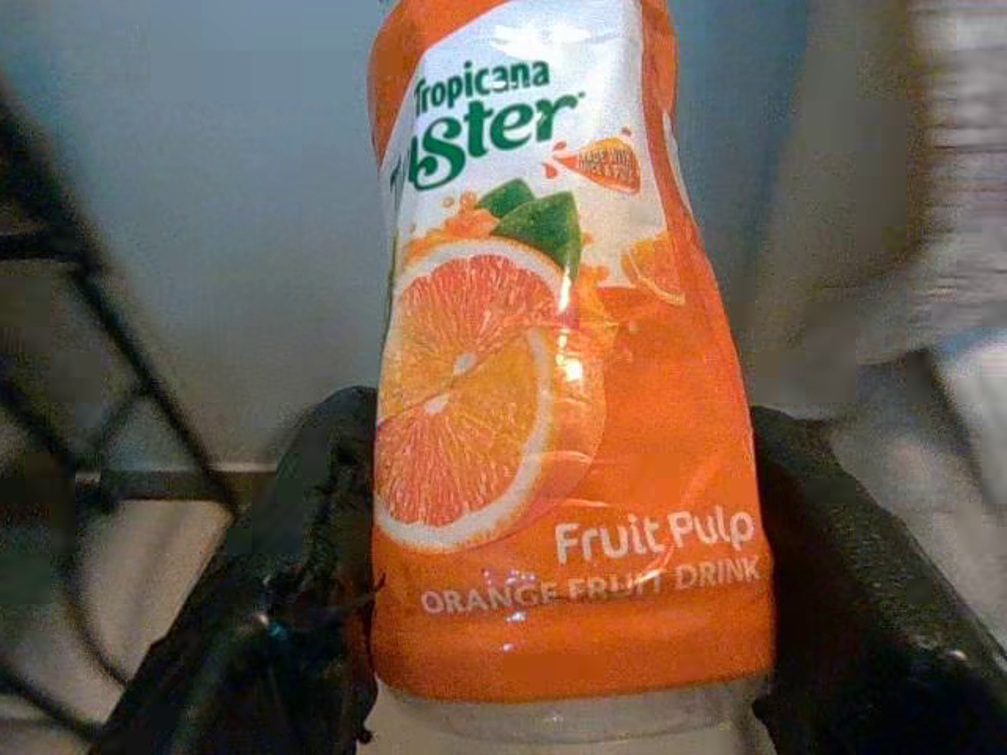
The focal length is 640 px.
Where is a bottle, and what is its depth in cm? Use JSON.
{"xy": [551, 362], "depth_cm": 6.8}
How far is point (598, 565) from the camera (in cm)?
6.1
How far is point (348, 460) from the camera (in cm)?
7.6
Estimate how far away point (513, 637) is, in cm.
6.0
